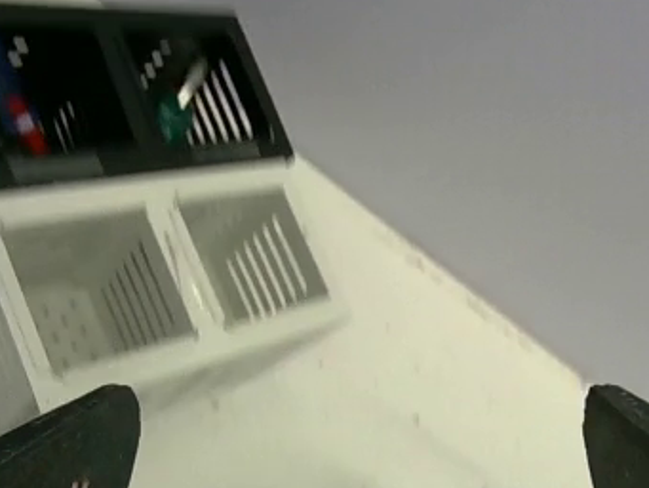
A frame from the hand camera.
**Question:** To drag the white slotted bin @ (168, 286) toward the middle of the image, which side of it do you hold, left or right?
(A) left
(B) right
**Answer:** (B) right

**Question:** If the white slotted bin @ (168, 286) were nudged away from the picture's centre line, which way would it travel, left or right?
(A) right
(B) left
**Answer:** (B) left

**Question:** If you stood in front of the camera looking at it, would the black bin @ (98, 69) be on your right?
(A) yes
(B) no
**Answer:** (A) yes

